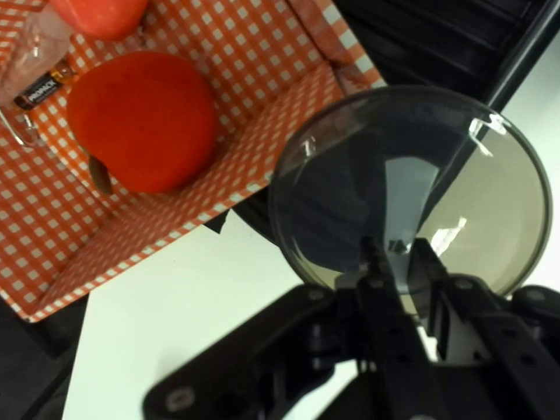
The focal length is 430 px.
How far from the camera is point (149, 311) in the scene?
441 mm

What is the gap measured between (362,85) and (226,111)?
13.1 centimetres

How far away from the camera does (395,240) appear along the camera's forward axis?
16.5cm

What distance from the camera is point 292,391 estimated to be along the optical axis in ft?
0.369

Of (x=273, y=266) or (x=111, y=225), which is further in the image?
(x=273, y=266)

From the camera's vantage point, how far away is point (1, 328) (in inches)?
72.36

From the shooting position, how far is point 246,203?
12.56 inches

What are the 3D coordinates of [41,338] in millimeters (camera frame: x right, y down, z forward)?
(-954, 516, 1804)

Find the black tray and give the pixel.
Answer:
(446, 41)

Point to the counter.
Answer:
(195, 279)

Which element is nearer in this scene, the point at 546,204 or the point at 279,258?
the point at 546,204

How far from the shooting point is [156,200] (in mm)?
284

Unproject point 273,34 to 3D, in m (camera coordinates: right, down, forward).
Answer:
(-0.003, -0.104, 0.255)

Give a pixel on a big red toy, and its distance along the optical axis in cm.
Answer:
[143,122], 22.9 cm

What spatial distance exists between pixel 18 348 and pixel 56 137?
74.91 inches

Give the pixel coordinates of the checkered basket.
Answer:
(259, 149)

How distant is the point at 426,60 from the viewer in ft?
0.860

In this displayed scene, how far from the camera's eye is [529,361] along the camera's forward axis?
3.31 inches

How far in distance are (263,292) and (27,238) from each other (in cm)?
18.2

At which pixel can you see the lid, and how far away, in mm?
(342,198), 169 mm

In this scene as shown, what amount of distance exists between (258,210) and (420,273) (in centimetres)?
18.8

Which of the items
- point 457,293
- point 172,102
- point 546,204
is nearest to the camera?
point 457,293
